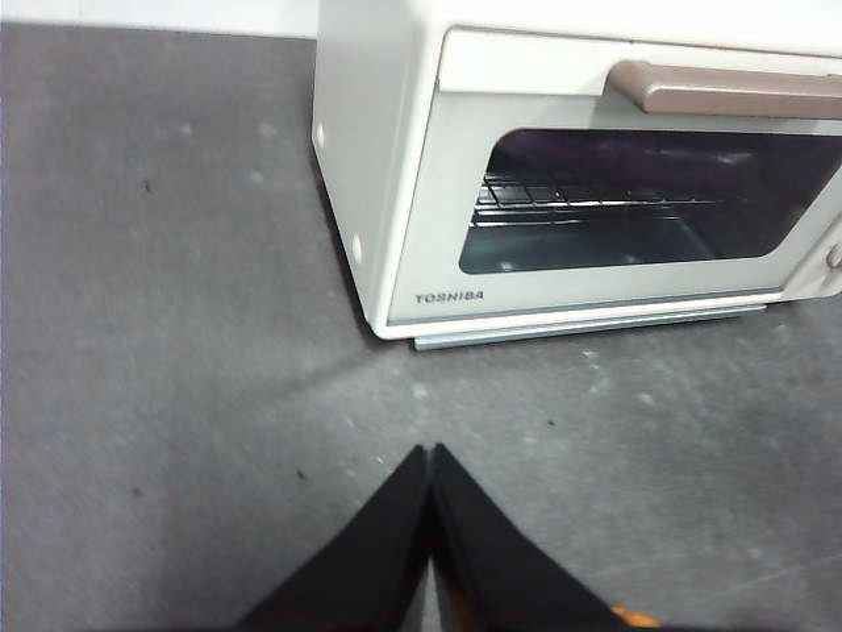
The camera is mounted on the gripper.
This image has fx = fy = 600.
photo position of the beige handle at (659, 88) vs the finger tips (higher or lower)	higher
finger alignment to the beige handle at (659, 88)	3.4 inches to the right / 2.8 inches up
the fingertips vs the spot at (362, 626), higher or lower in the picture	higher
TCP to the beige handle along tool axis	5.6 inches
